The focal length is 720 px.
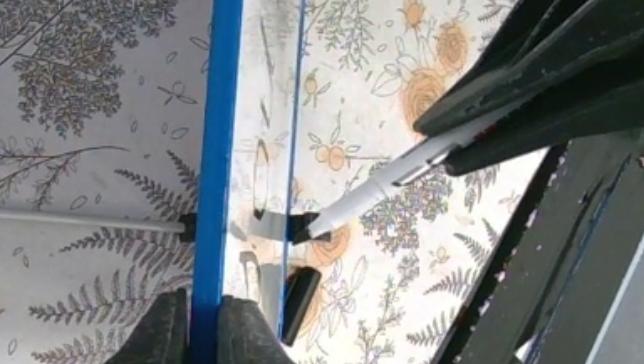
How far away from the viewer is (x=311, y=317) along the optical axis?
15.37 inches

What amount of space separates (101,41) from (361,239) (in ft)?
0.600

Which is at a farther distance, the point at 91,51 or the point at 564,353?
the point at 564,353

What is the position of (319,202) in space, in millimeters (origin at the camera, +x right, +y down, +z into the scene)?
(-3, 11, 393)

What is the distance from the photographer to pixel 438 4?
45.2 centimetres

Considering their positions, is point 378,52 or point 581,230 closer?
point 378,52

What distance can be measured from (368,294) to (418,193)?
0.070m

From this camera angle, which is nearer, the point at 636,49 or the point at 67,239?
the point at 636,49

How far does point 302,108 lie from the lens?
385 mm

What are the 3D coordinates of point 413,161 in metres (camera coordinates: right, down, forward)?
(0.029, -0.006, 0.244)

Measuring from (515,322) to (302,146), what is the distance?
0.706 ft

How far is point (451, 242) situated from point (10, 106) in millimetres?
282

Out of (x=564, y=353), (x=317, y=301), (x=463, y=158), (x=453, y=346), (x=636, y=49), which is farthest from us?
(x=564, y=353)

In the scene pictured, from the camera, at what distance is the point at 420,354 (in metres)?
0.446

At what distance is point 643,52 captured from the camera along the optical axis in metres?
0.217

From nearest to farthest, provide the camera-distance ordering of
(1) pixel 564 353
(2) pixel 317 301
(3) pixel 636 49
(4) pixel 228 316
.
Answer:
(4) pixel 228 316 < (3) pixel 636 49 < (2) pixel 317 301 < (1) pixel 564 353

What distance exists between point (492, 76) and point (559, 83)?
0.067ft

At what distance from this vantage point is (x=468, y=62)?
470 millimetres

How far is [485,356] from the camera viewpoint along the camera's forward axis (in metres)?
0.484

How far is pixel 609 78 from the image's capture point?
22.0 cm

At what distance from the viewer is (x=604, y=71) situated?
223mm

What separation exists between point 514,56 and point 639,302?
0.432 metres

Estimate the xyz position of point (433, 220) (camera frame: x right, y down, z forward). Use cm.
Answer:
(6.6, 2.4, 45.2)
